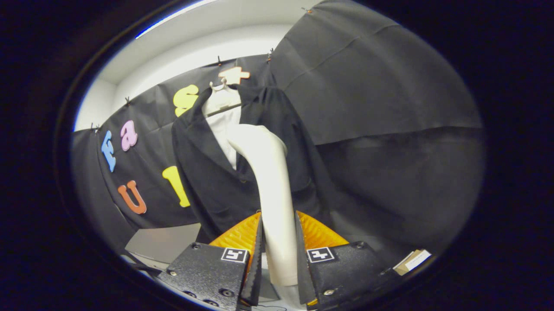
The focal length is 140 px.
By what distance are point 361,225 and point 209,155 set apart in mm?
826

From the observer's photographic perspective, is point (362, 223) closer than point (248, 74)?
Yes

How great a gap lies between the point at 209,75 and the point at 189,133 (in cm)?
71.9

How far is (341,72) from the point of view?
367mm

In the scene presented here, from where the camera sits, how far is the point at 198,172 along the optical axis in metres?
0.355

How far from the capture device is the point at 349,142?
49.8 centimetres

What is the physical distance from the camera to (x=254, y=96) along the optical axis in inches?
15.10

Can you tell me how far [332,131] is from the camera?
0.530 metres

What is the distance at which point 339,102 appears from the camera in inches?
17.42

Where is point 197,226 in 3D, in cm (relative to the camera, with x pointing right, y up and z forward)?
(-36.9, -34.7, 45.6)

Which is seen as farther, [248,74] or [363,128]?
[248,74]

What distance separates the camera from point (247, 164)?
380mm

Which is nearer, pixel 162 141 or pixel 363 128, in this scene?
pixel 363 128

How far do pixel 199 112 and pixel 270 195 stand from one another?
1.276 ft

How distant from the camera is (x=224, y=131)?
37.9 cm

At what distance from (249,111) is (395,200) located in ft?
2.041

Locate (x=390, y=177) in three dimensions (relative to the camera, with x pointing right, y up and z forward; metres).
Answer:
(0.388, -0.082, 0.376)

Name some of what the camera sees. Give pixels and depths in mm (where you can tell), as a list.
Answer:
- dark jacket (212,181): 359 mm
- white garment steamer (268,181): 130 mm
- hanger (223,101)
- white shirt (224,125): 380 mm
